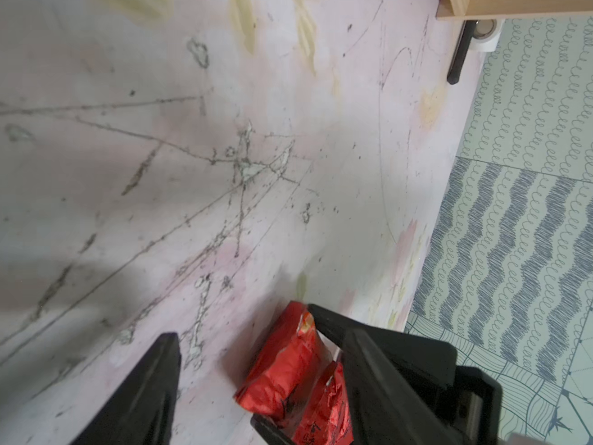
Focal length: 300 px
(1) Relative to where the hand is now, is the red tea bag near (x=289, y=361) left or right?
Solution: right
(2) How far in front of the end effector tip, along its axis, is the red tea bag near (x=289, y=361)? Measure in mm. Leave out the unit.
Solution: 37
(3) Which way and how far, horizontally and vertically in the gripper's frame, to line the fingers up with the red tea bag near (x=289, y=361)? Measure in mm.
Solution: 14 right, 62 down
